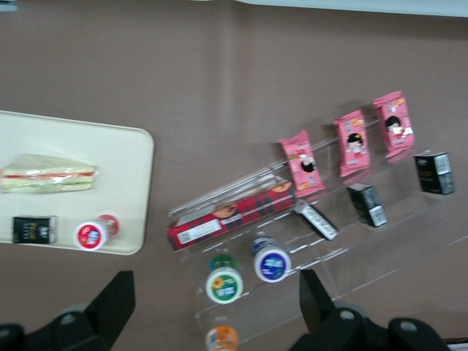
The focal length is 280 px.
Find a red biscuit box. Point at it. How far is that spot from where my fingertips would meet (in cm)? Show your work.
Where the fingertips would meet: pixel (219, 272), depth ≈ 15.5 cm
Red biscuit box: pixel (207, 223), depth ≈ 49.4 cm
Forward = object depth − fingertip depth = 49.4 − 15.5 = 33.9 cm
Right of the fingertips ≈ -4.3 cm
Down from the fingertips ≈ 3.0 cm
Total distance = √(forward² + right² + down²) = √(33.9² + (-4.3)² + 3.0²) = 34.3 cm
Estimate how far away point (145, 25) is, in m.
0.574
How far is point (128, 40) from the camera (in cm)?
57.4
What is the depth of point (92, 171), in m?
0.578
